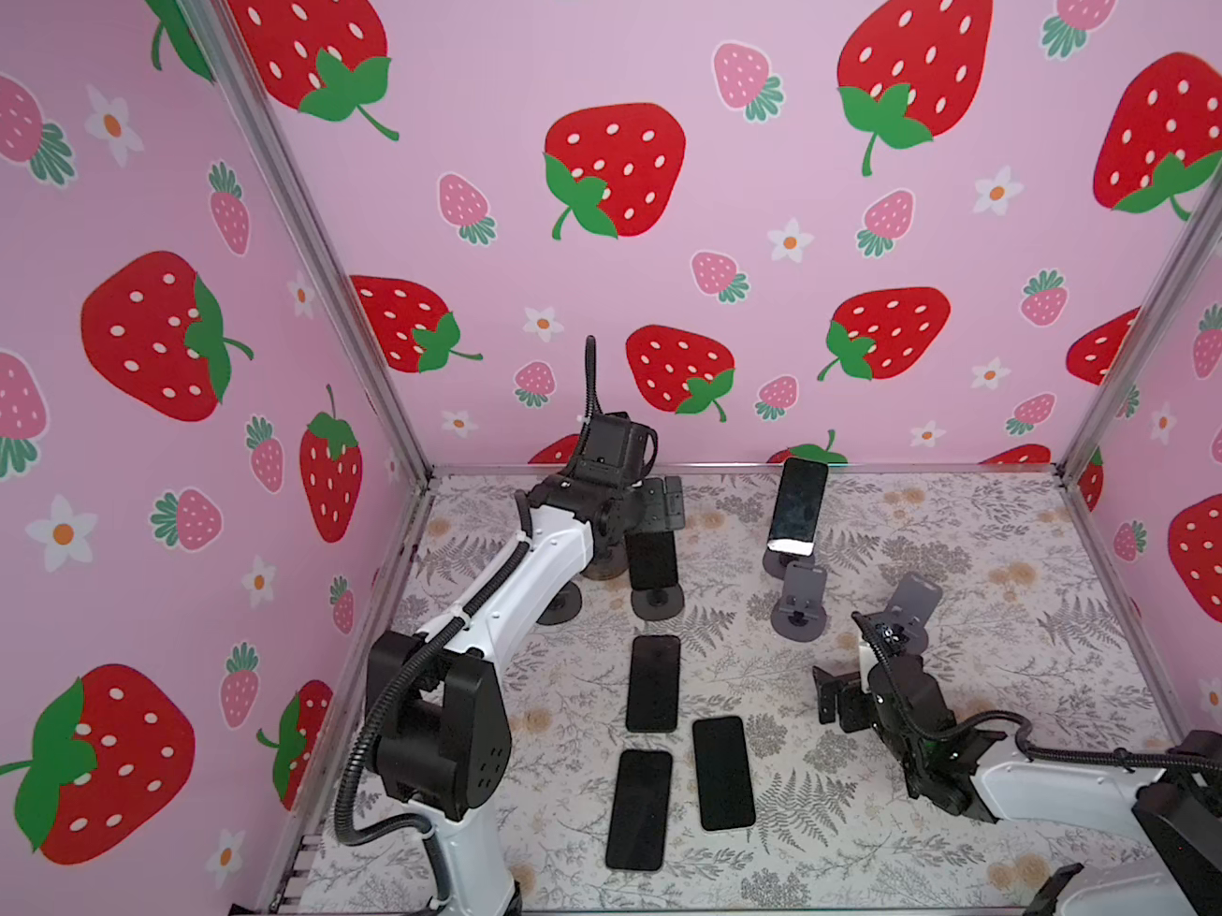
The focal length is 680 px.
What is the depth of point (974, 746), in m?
0.680
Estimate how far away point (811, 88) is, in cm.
81.2
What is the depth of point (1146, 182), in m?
0.890
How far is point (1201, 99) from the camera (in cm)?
81.8
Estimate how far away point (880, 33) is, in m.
0.766
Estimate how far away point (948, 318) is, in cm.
104.4
